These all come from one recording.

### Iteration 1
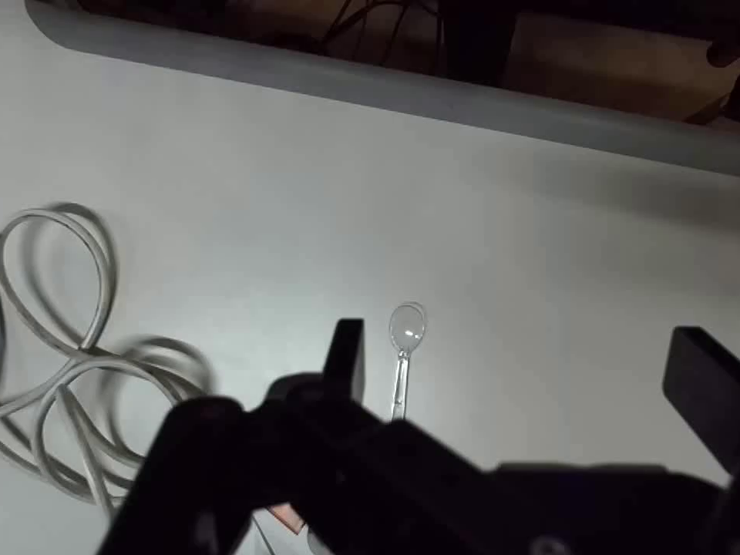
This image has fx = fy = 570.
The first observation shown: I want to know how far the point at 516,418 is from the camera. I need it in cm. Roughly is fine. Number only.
44

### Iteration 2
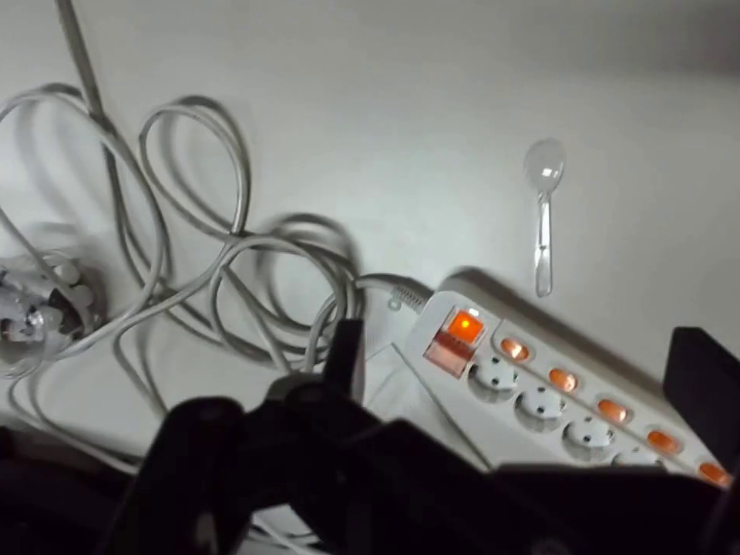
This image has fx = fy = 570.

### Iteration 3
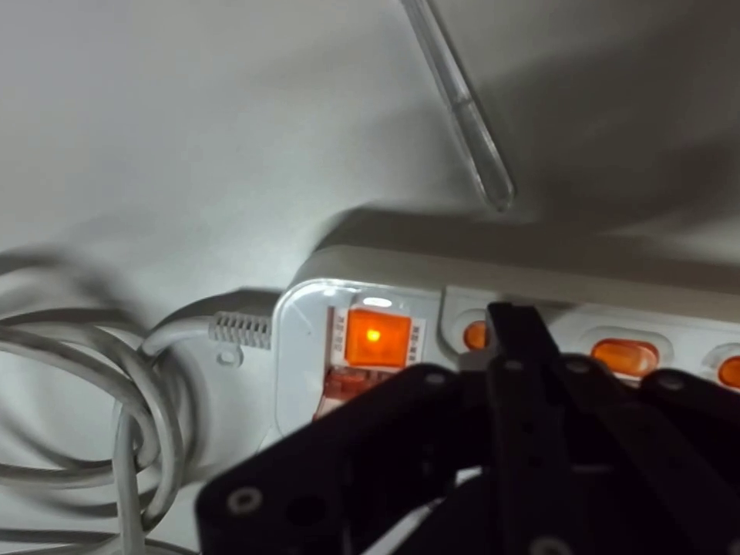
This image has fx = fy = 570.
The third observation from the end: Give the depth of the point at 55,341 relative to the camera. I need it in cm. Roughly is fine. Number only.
48
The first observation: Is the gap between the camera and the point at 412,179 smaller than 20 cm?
no
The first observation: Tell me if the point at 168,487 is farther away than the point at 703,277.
no
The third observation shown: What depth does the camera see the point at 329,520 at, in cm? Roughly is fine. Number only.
9
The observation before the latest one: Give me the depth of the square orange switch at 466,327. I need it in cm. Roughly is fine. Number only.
43
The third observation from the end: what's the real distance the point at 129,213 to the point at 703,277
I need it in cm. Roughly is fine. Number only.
45
